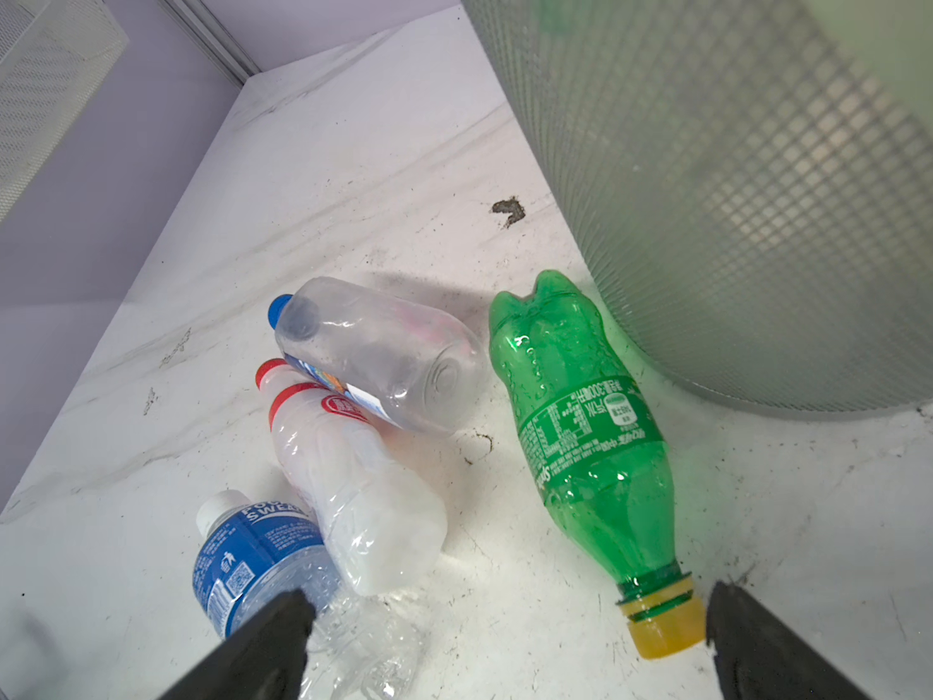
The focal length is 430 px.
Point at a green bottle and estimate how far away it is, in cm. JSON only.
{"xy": [589, 446], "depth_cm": 17.0}
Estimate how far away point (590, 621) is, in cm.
20.0
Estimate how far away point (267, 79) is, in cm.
62.0
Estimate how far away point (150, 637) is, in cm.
30.6
